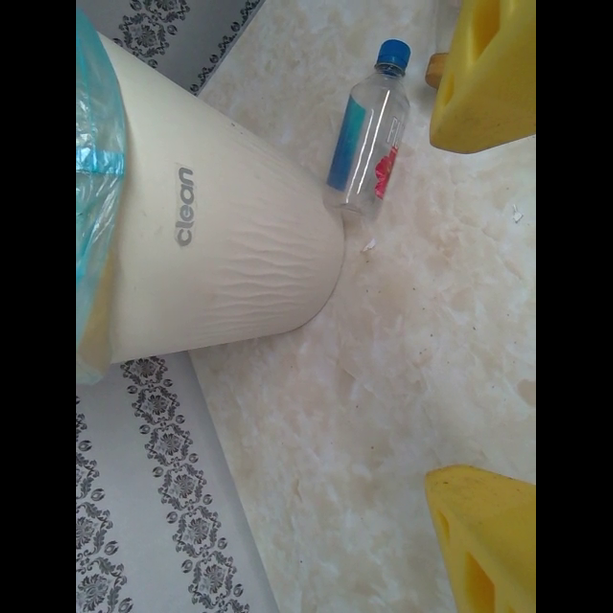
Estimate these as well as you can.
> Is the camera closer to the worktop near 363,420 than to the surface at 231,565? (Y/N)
Y
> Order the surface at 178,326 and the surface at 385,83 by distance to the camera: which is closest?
the surface at 178,326
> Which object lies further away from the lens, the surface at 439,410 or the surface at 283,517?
the surface at 283,517
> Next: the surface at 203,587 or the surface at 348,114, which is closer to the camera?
the surface at 348,114
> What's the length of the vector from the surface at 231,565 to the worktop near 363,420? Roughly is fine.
approximately 283 mm
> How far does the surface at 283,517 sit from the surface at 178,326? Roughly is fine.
approximately 343 mm
